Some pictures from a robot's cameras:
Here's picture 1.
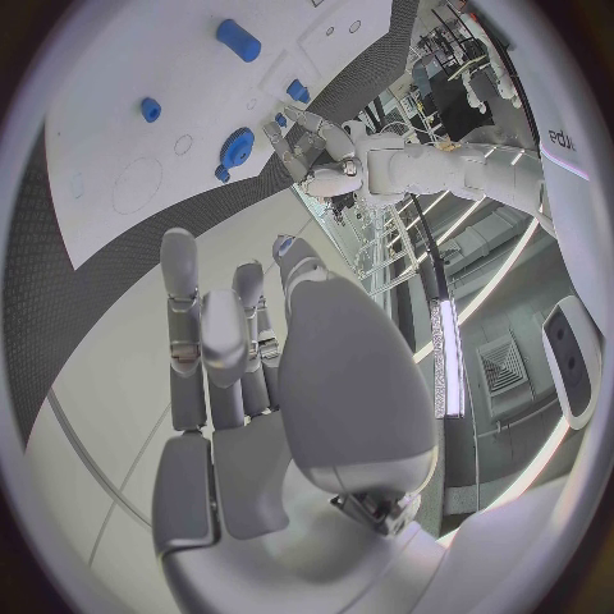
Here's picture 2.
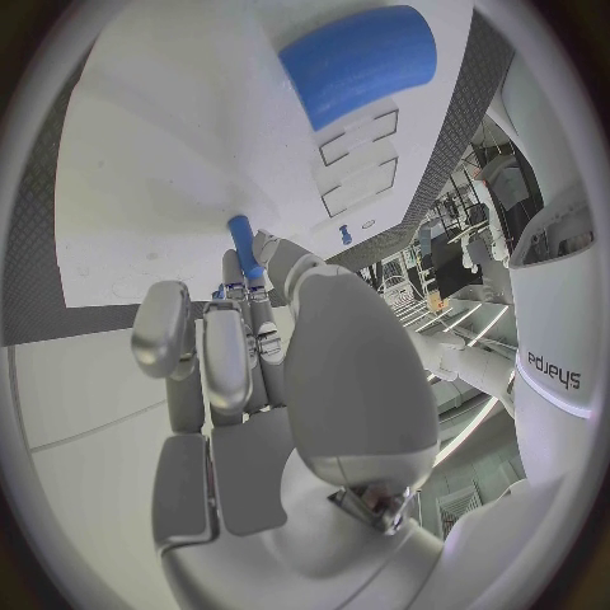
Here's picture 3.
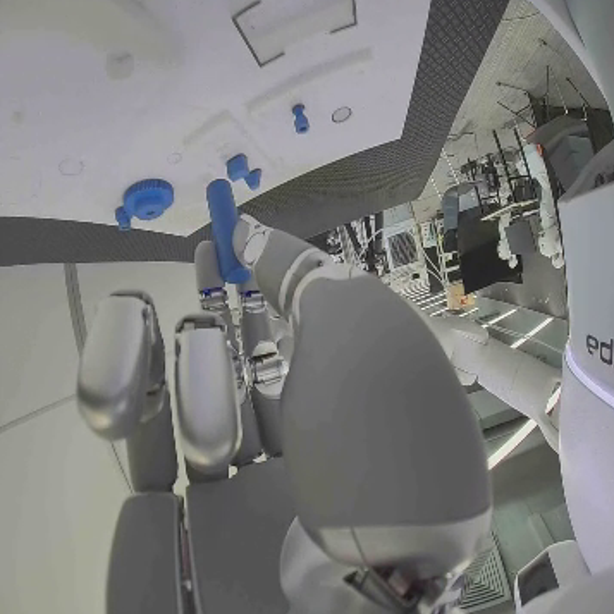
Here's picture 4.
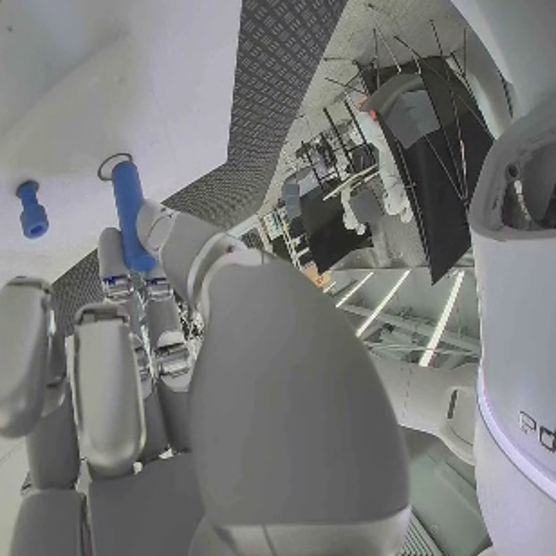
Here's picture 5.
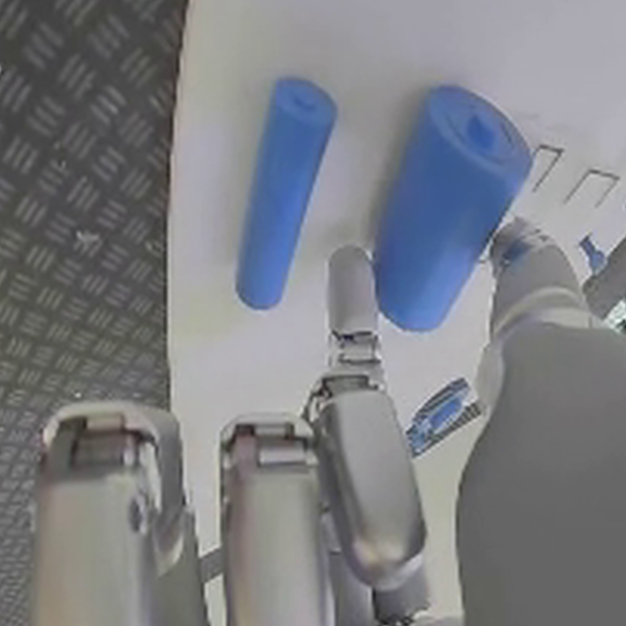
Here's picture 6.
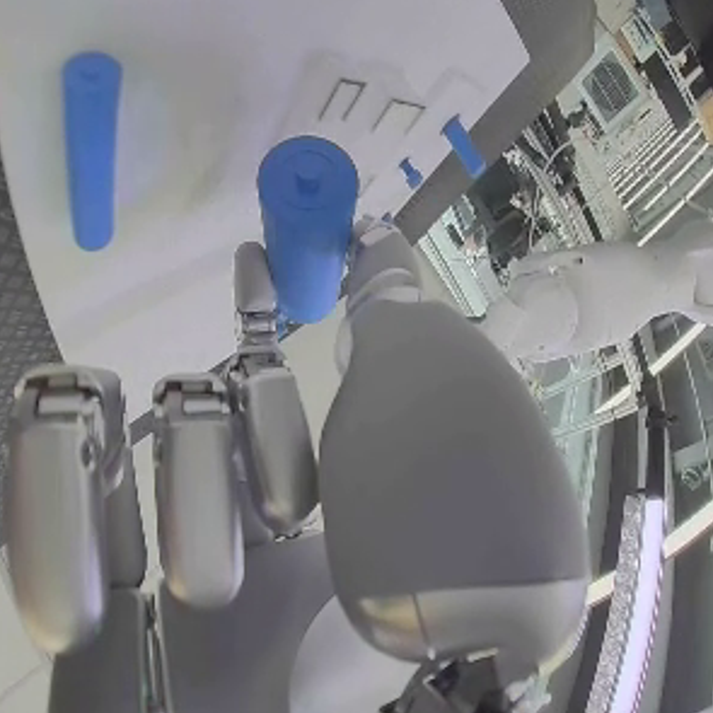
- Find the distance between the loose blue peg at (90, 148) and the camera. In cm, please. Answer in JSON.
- {"answer_cm": 5.7}
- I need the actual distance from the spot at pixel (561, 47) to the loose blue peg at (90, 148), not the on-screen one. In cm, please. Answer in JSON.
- {"answer_cm": 46.4}
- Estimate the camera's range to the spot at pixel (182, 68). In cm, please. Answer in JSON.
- {"answer_cm": 7.3}
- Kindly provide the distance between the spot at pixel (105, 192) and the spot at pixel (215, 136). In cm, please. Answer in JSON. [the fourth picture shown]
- {"answer_cm": 8.3}
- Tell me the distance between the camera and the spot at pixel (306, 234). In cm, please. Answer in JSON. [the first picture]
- {"answer_cm": 118.3}
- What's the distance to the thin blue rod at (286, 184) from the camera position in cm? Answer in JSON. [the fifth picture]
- {"answer_cm": 9.5}
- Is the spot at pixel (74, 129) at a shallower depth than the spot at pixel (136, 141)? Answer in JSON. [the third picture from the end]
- {"answer": true}
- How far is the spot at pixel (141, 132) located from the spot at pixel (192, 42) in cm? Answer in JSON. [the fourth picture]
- {"answer_cm": 4.8}
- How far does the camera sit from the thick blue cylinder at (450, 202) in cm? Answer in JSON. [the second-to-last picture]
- {"answer_cm": 10.7}
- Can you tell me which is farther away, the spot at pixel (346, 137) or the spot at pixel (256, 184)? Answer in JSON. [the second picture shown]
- {"answer": "spot at pixel (256, 184)"}
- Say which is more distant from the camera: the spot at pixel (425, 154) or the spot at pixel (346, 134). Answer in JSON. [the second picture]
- {"answer": "spot at pixel (425, 154)"}
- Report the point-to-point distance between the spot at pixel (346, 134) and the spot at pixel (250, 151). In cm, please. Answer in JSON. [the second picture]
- {"answer_cm": 5.9}
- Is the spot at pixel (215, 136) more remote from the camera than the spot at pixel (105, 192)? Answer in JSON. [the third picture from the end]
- {"answer": true}
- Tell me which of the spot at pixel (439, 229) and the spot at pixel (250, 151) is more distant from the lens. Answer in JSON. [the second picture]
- {"answer": "spot at pixel (439, 229)"}
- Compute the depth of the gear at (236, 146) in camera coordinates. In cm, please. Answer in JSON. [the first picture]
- {"answer_cm": 19.8}
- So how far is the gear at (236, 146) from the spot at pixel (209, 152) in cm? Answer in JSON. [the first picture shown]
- {"answer_cm": 4.0}
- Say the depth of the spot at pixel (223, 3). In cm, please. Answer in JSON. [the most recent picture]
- {"answer_cm": 6.5}
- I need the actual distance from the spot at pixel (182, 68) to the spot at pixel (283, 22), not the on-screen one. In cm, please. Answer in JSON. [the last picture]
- {"answer_cm": 3.6}
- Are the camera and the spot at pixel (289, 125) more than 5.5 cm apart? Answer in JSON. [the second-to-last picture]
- {"answer": true}
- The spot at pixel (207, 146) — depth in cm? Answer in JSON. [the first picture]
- {"answer_cm": 16.7}
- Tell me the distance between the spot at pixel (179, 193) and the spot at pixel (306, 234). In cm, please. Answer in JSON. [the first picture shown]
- {"answer_cm": 105.3}
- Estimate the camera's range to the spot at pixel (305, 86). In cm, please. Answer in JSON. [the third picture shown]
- {"answer_cm": 16.1}
